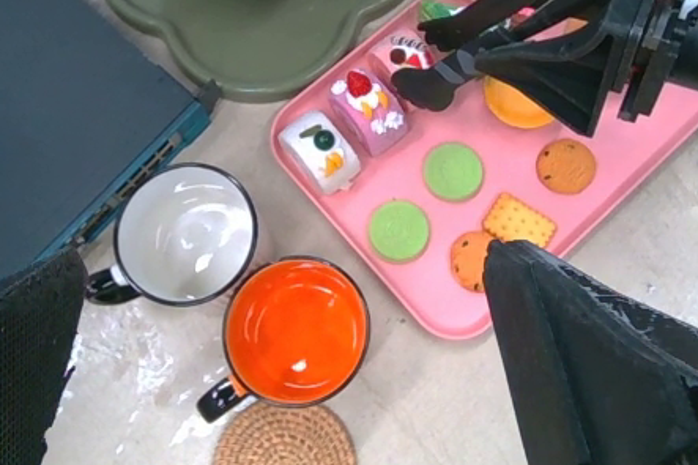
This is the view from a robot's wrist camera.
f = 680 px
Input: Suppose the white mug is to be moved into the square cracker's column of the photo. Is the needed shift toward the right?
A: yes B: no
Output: A: yes
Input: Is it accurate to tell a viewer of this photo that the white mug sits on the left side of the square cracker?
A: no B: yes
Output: B: yes
